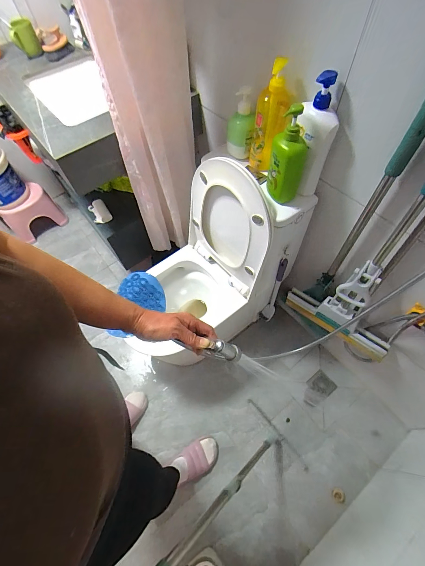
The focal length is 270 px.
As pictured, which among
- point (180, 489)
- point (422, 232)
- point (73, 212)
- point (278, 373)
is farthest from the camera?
point (73, 212)

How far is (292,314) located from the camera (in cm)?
129.9

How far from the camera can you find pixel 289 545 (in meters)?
1.004

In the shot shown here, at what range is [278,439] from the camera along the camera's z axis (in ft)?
3.738

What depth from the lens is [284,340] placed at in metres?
1.488

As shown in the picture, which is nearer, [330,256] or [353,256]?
[353,256]

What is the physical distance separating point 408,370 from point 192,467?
99.8cm

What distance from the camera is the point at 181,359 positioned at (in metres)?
1.333

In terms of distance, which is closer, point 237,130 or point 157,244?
point 237,130

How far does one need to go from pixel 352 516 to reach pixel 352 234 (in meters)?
1.019

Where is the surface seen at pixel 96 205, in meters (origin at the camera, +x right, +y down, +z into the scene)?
(-0.524, -0.348, 1.205)

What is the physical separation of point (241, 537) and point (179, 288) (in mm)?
1002

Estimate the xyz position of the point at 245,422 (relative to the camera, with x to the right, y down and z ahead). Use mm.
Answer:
(146, 621, 1196)

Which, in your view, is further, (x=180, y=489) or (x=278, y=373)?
(x=278, y=373)

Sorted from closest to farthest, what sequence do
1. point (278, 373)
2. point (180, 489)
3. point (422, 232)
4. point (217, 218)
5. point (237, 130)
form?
1. point (422, 232)
2. point (237, 130)
3. point (217, 218)
4. point (180, 489)
5. point (278, 373)

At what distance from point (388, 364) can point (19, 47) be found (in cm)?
219.8

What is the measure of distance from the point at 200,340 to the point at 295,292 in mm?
708

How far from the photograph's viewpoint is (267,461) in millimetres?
1109

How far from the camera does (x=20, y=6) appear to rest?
119.5cm

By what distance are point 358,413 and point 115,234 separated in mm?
1358

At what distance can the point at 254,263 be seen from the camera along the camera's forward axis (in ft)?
2.836

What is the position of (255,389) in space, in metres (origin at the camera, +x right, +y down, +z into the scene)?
(0.201, 0.499, 1.259)

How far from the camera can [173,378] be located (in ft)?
4.301
